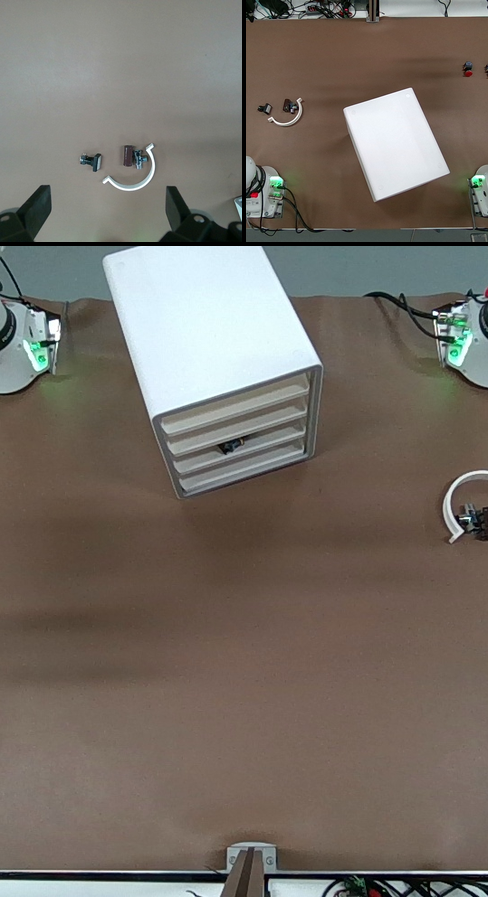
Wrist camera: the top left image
Estimate depth: the point at x=23, y=144. In m, please.
=> The camera's distance to the point at x=23, y=144 comes out to 0.625 metres.
Need depth of the white C-shaped clip at x=132, y=188 from the camera. In m, please.
=> The z-distance from the camera to the white C-shaped clip at x=132, y=188 is 0.616 metres.
camera to the point at x=66, y=8 distance pls
In m, please.
=> Along the camera's viewing axis, the point at x=66, y=8 is 0.561 metres out.
How far into the scene is the point at x=96, y=229, counting from the camera? In m, please.
=> The camera's distance to the point at x=96, y=229 comes out to 0.659 metres.
How much is the distance from the white C-shaped clip at x=132, y=188 to the point at x=23, y=144? In m, please.
=> The distance separating the white C-shaped clip at x=132, y=188 and the point at x=23, y=144 is roughly 0.377 metres.
Compute the depth of the point at x=16, y=147 in camera coordinates. In m, please.
=> The estimated depth of the point at x=16, y=147 from the camera is 0.628 metres.
